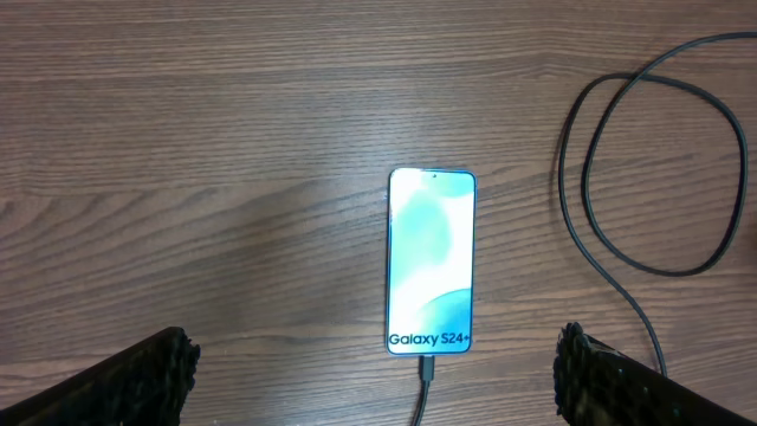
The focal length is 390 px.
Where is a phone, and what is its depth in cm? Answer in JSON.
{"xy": [432, 194], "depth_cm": 32.9}
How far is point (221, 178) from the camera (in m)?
0.311
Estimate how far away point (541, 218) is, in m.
0.352
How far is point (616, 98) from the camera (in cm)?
36.0
